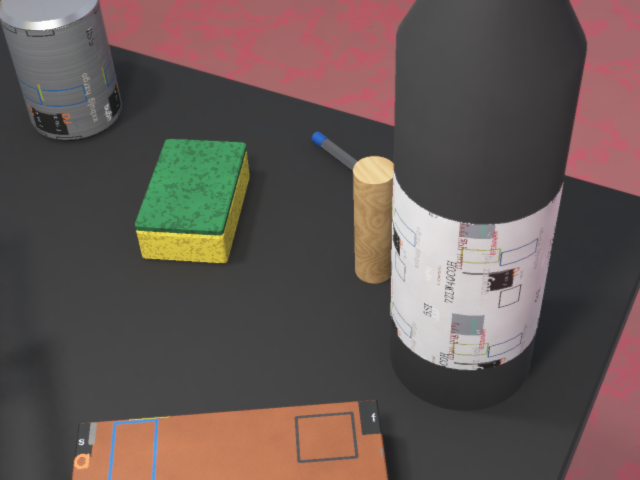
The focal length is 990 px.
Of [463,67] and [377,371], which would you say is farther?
[377,371]

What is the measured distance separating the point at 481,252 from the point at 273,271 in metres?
0.216

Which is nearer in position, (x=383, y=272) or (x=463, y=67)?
(x=463, y=67)

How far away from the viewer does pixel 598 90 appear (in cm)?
197.6

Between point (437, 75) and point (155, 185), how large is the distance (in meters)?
0.313

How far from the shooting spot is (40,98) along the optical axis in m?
0.761

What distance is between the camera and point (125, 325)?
0.652 metres

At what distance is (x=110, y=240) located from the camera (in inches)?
27.93

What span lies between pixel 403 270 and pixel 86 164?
0.331 metres

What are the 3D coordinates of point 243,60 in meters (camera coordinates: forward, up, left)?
(2.096, 0.380, 0.162)

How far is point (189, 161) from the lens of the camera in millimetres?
716

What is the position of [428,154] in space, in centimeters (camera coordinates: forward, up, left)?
(46.8, 4.0, -5.1)

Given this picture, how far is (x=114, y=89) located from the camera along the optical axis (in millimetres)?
790

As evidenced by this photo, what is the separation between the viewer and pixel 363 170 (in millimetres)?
616

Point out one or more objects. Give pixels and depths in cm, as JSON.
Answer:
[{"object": "cylinder", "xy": [373, 218], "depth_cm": 62.7}, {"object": "sponge", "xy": [193, 201], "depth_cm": 68.5}]

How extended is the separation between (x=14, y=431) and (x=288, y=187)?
266mm

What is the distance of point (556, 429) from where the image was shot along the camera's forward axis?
1.910 ft

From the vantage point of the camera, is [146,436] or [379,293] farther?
[379,293]
